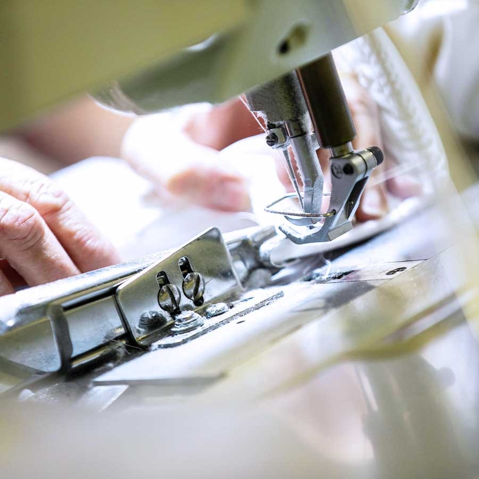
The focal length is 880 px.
distance camera point (290, 55)
Answer in centimetres. -> 20.9
closer to camera: the slotted screw @ (193, 286) or point (391, 408)? -> point (391, 408)
From the camera's viewpoint, is point (148, 24) closer in than the presser foot? -> Yes.
